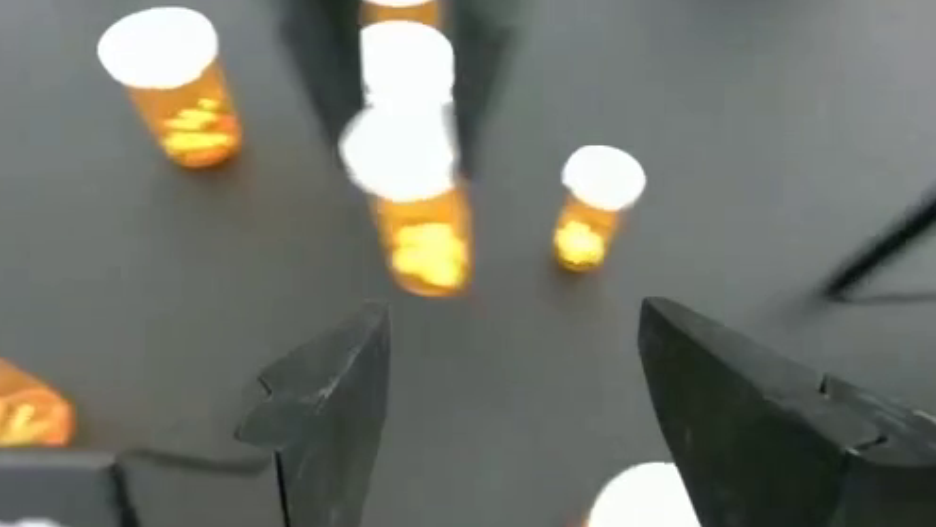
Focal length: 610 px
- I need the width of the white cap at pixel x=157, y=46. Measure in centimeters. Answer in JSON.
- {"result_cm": 5.2}
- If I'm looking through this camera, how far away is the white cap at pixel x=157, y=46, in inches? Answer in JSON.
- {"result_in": 10.5}
